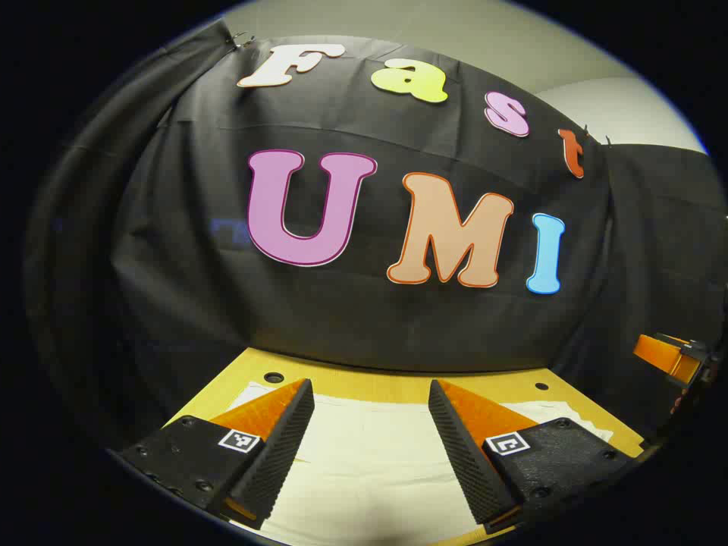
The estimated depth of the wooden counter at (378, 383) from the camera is 56.5 cm.
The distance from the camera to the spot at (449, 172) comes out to 51.2 cm.
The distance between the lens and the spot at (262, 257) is 57.2 cm.
